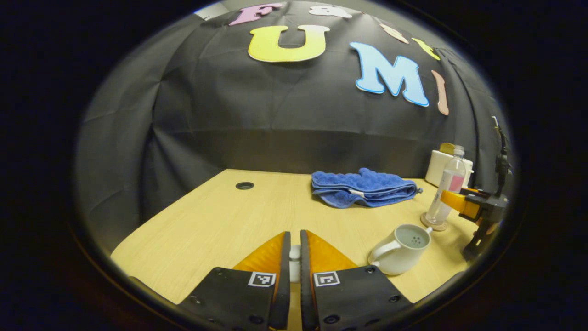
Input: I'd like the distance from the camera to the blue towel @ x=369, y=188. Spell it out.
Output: thirty-nine centimetres
